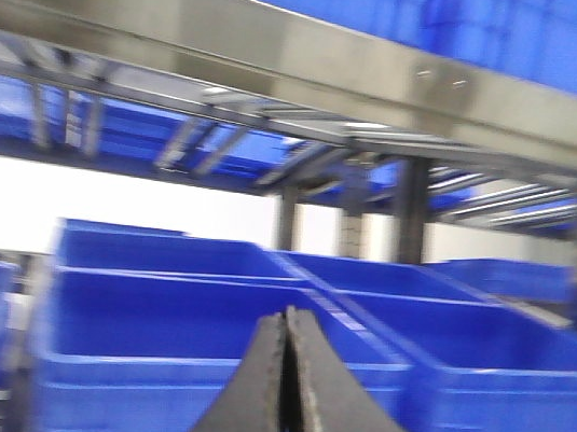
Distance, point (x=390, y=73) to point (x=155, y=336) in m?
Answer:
0.538
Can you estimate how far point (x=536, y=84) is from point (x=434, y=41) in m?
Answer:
0.184
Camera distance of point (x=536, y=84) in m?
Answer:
0.865
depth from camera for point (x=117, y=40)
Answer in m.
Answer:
0.602
